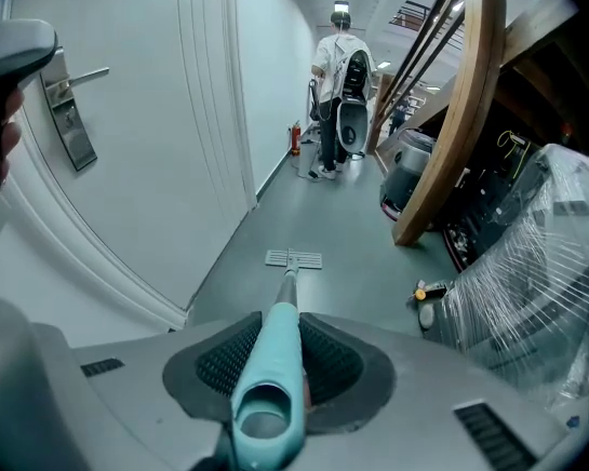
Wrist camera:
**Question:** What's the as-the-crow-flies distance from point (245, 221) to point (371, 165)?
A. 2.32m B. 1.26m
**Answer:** A.

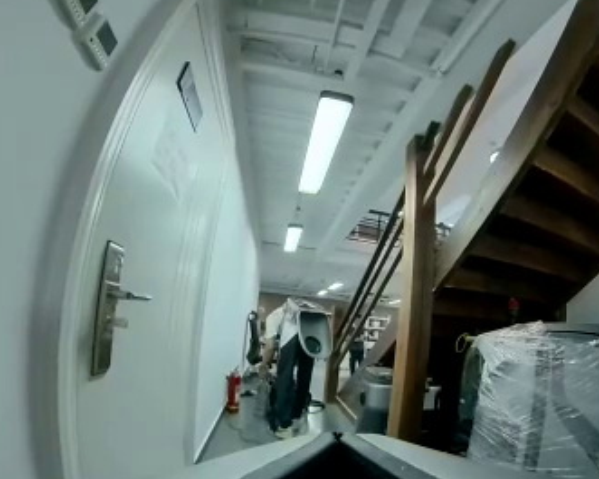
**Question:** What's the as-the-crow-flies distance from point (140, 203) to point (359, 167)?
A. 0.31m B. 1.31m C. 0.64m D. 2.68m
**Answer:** D.

